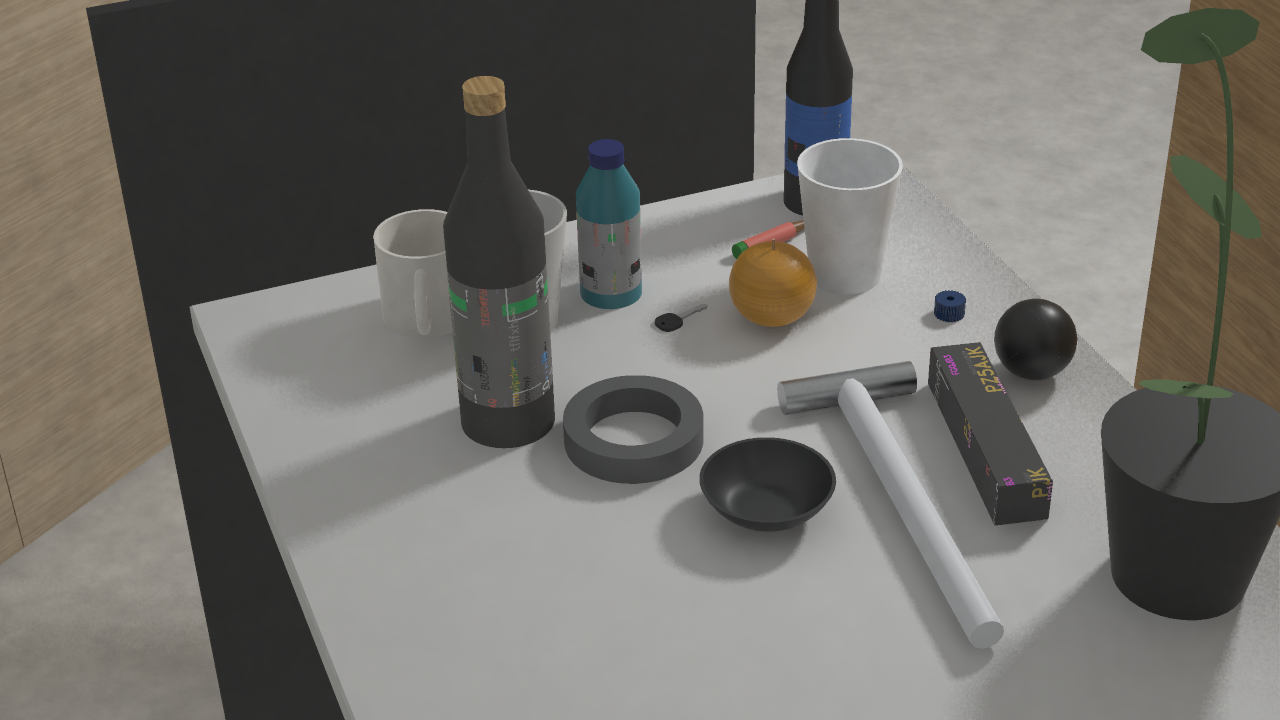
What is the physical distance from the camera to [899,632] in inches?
55.36

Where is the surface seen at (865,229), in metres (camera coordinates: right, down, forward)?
(0.193, -0.111, 1.714)

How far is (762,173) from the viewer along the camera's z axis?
3.785 meters

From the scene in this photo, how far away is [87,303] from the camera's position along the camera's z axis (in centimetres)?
288.3

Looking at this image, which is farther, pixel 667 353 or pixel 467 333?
pixel 667 353

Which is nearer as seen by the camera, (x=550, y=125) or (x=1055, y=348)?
(x=1055, y=348)

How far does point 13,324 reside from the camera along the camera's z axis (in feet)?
9.108

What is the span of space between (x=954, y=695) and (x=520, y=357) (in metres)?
0.425

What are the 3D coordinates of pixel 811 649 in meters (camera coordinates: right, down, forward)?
(0.119, 0.201, 1.394)

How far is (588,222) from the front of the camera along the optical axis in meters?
1.704

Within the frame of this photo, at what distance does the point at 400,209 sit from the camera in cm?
219.4

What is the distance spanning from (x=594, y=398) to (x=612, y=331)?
0.133 m

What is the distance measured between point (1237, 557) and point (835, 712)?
0.969 ft

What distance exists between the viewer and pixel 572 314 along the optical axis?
174.3 centimetres

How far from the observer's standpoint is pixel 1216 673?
4.482 feet

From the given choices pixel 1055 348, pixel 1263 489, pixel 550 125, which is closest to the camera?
pixel 1263 489

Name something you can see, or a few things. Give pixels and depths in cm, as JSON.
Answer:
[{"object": "ball", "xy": [1035, 339], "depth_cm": 160.6}, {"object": "hammer", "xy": [899, 480], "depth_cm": 150.7}]

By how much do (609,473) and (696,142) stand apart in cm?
82.4
